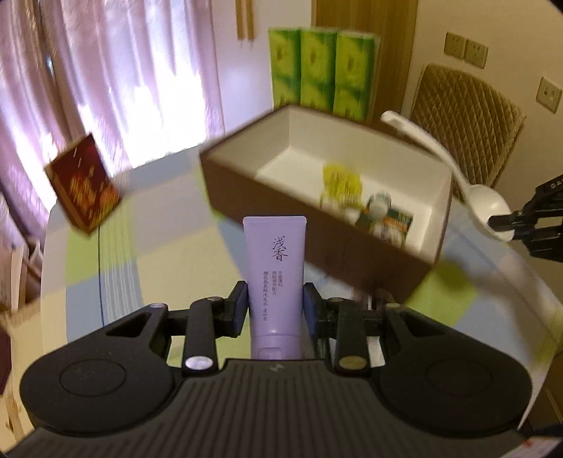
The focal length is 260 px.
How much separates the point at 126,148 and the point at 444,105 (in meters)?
1.552

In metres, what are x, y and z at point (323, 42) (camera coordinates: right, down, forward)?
(0.104, -0.401, 0.471)

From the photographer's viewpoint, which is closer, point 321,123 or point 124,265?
point 124,265

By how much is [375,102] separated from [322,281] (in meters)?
0.795

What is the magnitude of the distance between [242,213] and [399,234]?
0.837ft

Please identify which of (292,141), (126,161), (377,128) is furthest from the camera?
(126,161)

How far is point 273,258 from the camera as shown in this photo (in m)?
0.124

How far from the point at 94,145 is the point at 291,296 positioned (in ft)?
1.402

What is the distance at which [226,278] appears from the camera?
0.355 m

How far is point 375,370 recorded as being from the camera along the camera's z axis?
57 mm

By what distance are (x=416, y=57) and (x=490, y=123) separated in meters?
0.400

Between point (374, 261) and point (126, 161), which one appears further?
point (126, 161)

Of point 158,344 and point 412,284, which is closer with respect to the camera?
point 158,344

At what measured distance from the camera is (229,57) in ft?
3.420

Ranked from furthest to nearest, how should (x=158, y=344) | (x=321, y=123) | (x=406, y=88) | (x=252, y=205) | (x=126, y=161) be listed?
1. (x=126, y=161)
2. (x=406, y=88)
3. (x=321, y=123)
4. (x=252, y=205)
5. (x=158, y=344)

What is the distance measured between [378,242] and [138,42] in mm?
1363

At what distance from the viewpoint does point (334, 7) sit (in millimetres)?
520

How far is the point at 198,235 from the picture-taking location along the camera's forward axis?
40.9 cm

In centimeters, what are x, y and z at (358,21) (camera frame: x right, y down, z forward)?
(24.4, -60.4, 58.0)

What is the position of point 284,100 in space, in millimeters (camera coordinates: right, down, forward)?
(22, -319, 628)

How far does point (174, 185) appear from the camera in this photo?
1.630 feet

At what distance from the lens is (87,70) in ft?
2.783

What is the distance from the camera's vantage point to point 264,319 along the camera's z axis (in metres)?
0.126
